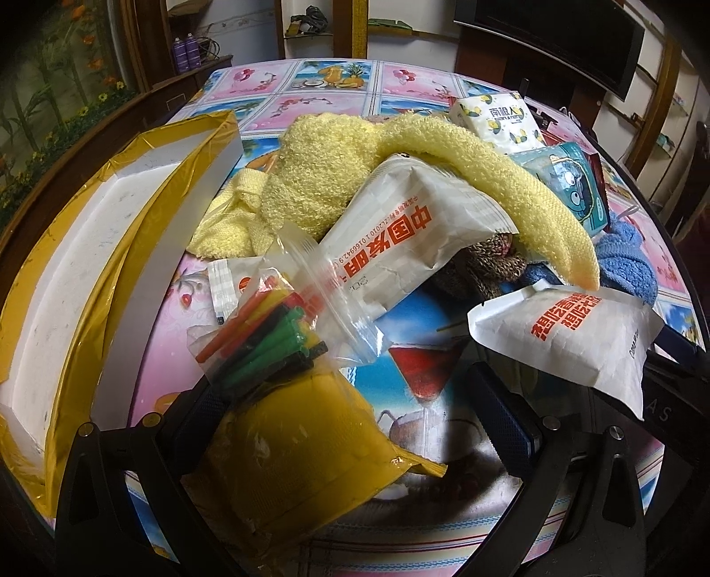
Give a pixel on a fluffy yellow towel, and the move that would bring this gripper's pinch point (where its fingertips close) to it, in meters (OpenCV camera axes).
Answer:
[337,182], offset (-0.006, -0.082, -0.017)

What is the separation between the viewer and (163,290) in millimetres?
126

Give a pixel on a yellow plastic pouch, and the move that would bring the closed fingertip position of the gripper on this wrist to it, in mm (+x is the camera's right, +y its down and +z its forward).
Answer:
(302,453), offset (-15, 15, -57)

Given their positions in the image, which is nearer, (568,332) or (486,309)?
(568,332)

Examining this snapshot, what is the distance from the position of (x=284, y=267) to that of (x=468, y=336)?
0.091 meters

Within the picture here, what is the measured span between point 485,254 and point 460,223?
0.028m

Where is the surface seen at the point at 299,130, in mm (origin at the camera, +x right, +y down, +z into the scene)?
(-24, -75, 110)

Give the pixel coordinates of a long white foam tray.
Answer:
(89,249)

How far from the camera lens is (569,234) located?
3.33 inches

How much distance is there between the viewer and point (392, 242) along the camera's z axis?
0.093m

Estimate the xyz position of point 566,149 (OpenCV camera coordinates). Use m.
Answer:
(0.123, -0.081, 0.104)

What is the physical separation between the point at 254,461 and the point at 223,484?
0.018 meters

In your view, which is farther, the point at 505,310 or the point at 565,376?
the point at 505,310

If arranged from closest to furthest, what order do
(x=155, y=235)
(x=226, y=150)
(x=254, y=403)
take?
(x=254, y=403)
(x=155, y=235)
(x=226, y=150)

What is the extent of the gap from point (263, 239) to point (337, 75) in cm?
39.3

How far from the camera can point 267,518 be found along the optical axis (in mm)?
63

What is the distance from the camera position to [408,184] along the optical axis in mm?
88

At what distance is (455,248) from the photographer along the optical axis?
8.7 centimetres

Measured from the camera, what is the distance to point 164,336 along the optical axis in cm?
11.9

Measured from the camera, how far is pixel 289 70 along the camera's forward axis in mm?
351
